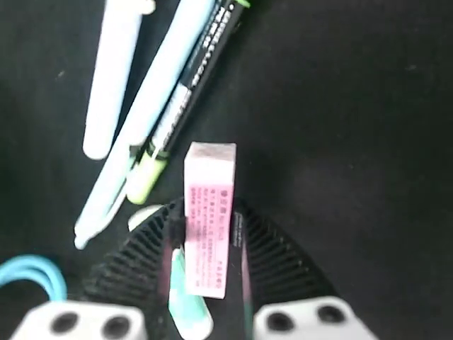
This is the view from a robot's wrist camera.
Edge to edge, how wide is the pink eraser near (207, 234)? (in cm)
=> Close to 1.7 centimeters.
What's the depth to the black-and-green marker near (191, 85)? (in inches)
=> Around 5.1 inches.
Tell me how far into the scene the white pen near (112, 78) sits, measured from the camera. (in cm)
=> Maybe 12.8 centimeters.
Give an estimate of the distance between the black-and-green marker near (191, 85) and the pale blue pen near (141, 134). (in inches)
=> 1.2 inches or so.
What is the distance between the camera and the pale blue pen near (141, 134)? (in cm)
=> It's about 13.9 centimeters away.
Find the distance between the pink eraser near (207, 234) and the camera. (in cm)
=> Roughly 12.8 centimeters.
